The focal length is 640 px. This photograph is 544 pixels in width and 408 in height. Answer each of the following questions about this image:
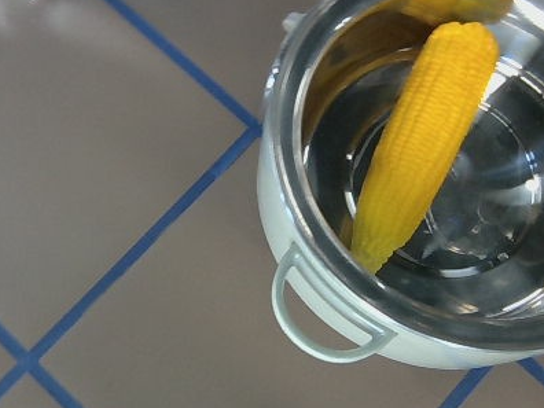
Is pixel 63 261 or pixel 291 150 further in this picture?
pixel 63 261

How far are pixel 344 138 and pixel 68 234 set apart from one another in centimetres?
21.3

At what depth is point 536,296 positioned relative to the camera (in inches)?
15.83

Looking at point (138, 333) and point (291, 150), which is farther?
point (138, 333)

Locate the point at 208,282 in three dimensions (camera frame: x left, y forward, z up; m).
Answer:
(0.046, 0.457, -0.057)

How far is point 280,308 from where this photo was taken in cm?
35.1

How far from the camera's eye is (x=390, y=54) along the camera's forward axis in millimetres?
432

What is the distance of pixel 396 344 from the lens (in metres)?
0.33

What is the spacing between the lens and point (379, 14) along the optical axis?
15.28 inches

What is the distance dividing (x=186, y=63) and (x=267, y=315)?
20.7 centimetres

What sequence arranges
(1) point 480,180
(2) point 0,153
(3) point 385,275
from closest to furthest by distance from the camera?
(3) point 385,275 < (1) point 480,180 < (2) point 0,153

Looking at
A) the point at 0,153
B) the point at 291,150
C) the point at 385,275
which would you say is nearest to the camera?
the point at 291,150

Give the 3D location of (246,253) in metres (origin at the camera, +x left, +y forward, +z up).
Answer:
(0.019, 0.463, -0.036)

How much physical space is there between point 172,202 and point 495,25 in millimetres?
250

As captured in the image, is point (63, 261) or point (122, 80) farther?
point (122, 80)

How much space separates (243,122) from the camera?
49.0 centimetres

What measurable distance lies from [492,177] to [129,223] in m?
0.26

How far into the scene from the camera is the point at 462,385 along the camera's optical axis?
17.33 inches

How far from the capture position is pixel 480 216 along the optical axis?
43.8 centimetres

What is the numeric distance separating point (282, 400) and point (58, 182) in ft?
0.76

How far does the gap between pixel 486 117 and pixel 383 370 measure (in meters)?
0.19

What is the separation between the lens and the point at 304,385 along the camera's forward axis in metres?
0.44

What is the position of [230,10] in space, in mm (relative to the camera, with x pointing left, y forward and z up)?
(34, 515, 156)
